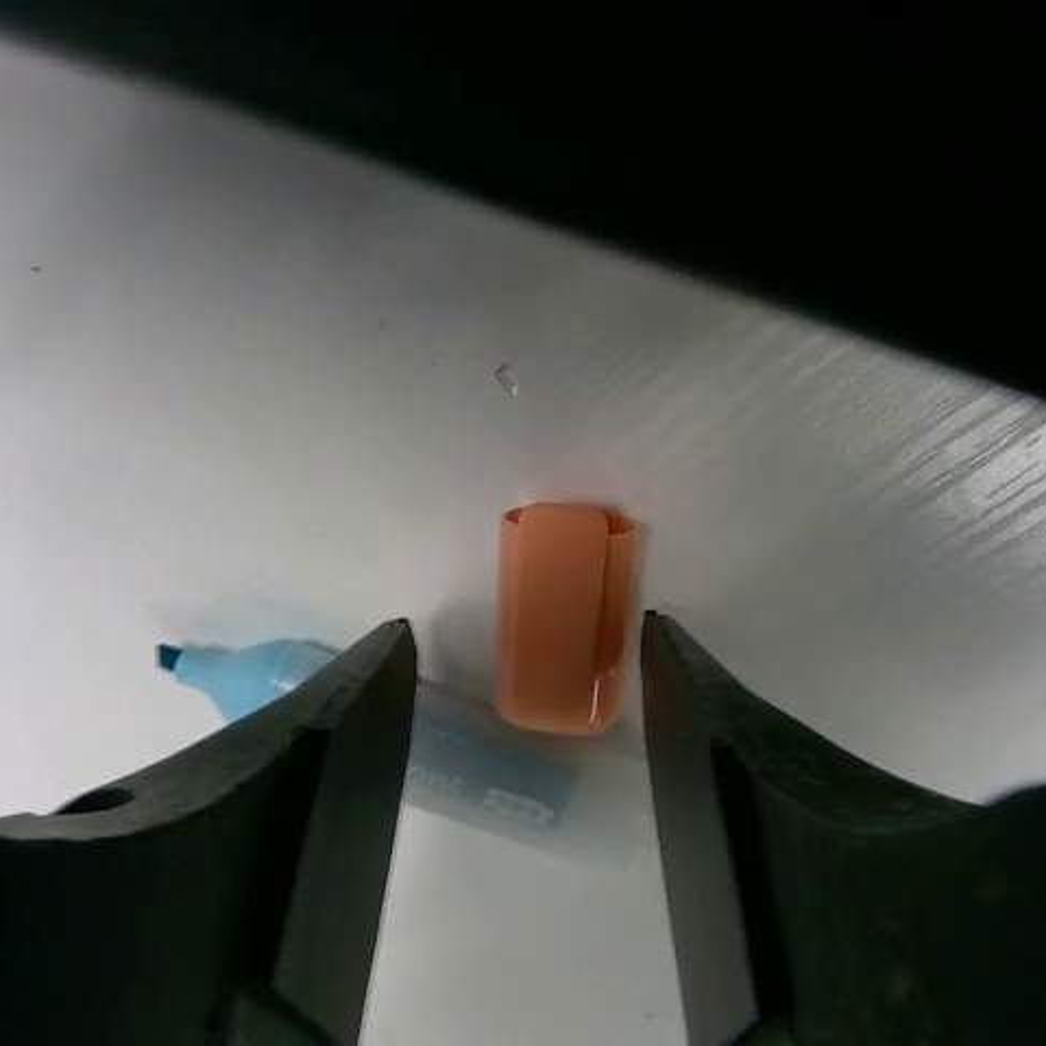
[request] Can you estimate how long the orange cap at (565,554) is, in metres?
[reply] 0.040 m
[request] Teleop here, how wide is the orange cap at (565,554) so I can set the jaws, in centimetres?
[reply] 2.1 cm
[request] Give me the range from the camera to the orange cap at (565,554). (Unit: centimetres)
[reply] 14.1 cm
